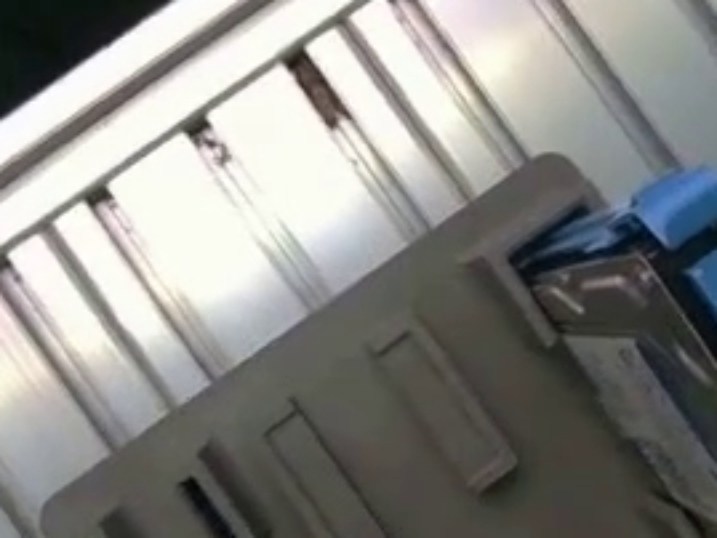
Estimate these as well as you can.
(1) Give me the range from the camera to point (19, 81). In centimetres, please.
Solution: 118.1
(2) how far away is point (198, 169) from the camera in this shot
In centimetres, please.
Solution: 34.9
(3) Quick one: depth of point (307, 38) in centimetres?
Solution: 35.3
(4) How much distance separates the camera from point (643, 259) in centimetres?
Solution: 19.5
